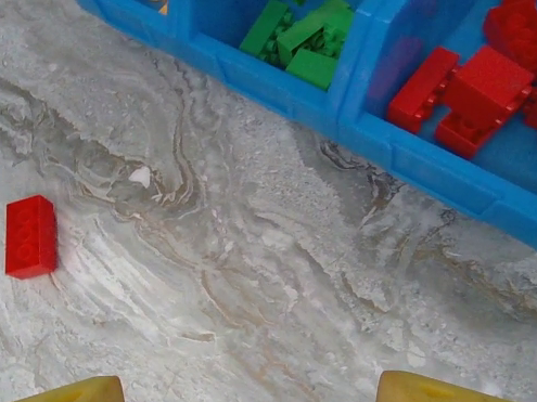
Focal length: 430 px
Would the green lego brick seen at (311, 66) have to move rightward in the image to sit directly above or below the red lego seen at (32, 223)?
No.
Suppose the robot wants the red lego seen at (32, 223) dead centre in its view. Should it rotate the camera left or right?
Left.
